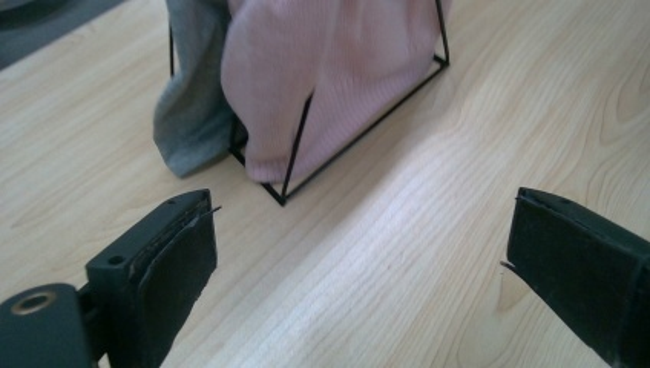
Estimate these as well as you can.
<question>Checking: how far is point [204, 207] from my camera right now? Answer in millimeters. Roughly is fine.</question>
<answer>Maybe 91 mm.</answer>
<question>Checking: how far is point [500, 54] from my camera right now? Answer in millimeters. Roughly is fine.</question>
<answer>Maybe 294 mm.</answer>
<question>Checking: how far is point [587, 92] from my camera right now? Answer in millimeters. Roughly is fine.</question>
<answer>Maybe 268 mm.</answer>
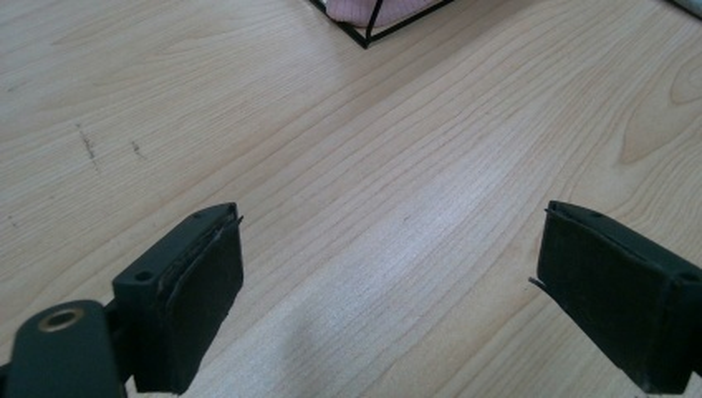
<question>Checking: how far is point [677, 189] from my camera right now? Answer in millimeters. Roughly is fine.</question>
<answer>Maybe 169 mm.</answer>
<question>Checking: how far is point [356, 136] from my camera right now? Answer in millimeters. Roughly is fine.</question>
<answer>Maybe 190 mm.</answer>
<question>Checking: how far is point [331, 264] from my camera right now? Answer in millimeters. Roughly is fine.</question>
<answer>Maybe 158 mm.</answer>
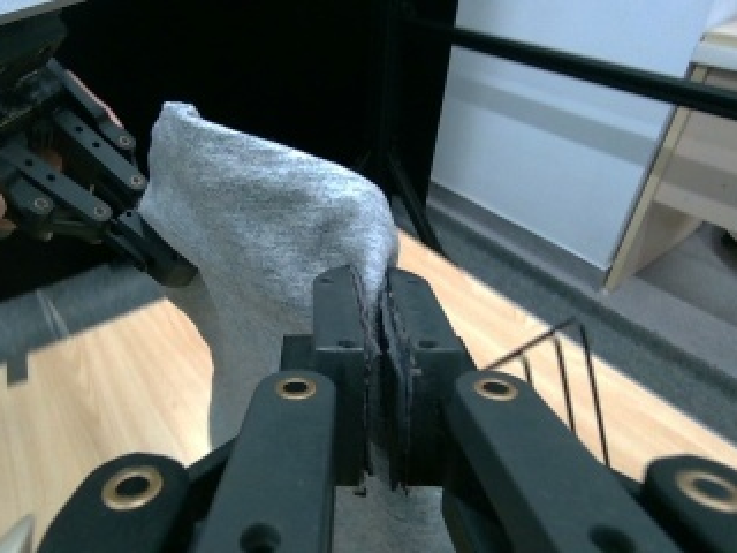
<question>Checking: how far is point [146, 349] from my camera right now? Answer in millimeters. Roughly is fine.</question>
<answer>Maybe 555 mm.</answer>
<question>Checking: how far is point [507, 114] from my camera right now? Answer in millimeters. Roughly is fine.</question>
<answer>Maybe 1596 mm.</answer>
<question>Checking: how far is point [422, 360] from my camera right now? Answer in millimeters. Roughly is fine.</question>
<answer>Maybe 78 mm.</answer>
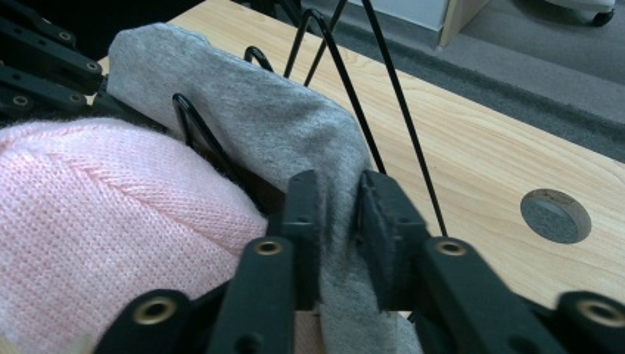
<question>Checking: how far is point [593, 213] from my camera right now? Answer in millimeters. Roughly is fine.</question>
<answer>Maybe 254 mm.</answer>
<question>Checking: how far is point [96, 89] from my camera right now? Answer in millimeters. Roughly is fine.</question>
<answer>Maybe 180 mm.</answer>
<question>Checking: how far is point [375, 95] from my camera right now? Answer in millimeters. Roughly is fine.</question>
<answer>Maybe 354 mm.</answer>
